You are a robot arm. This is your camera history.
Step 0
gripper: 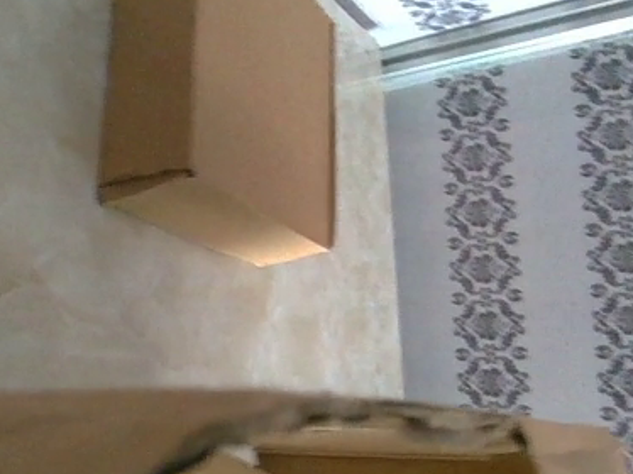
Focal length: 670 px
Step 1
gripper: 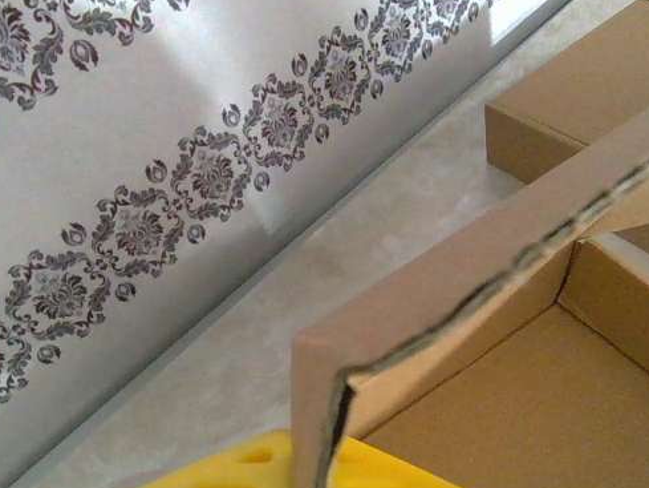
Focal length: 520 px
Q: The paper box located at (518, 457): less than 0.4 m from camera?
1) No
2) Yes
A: 2
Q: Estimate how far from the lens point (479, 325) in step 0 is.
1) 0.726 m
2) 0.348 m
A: 1
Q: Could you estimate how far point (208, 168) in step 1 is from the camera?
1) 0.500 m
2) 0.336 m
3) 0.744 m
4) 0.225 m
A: 2
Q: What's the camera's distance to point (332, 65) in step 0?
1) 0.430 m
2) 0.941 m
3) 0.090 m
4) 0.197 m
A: 1
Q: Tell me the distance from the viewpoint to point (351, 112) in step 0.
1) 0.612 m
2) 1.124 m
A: 1
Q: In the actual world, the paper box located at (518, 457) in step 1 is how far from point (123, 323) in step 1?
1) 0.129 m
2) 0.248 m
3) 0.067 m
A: 2
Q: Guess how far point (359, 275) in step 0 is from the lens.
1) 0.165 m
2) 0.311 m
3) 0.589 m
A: 3
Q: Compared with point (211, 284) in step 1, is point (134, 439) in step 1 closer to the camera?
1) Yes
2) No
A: 1
